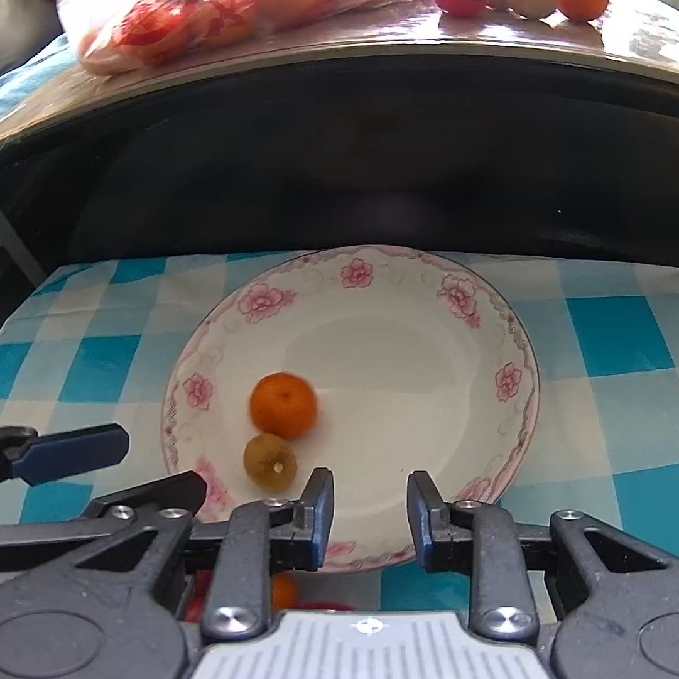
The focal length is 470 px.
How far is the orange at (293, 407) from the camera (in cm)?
22.8
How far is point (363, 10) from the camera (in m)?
0.22
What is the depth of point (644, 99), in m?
0.17
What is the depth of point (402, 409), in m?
0.23
